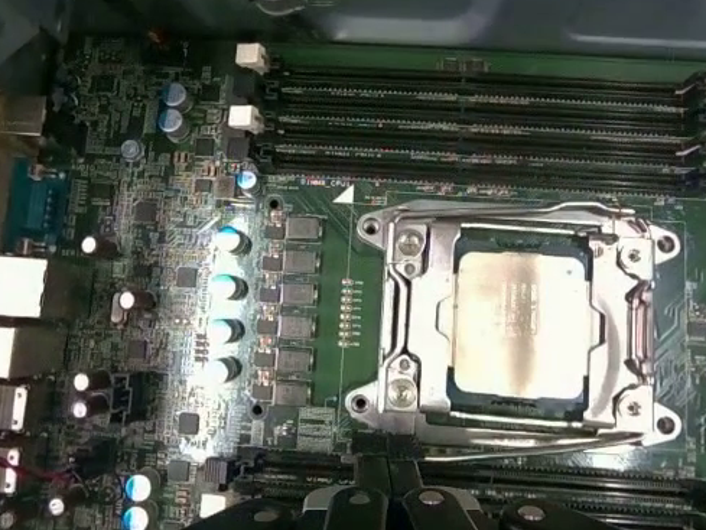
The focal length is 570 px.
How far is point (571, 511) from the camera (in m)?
0.11
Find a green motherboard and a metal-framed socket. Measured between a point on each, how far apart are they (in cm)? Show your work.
Green motherboard: at (325, 262), depth ~ 18.8 cm
Metal-framed socket: at (399, 318), depth ~ 18.0 cm
Offset across the image ~ 2.9 cm
Depth offset = 18.8 - 18.0 = 0.8 cm
Straight-line distance = sqrt(offset across the image**2 + depth offset**2) = sqrt(2.9**2 + 0.8**2) = 3.0 cm
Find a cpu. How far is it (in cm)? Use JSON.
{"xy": [521, 325], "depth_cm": 17.5}
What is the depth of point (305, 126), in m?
0.19
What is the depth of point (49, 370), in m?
0.18
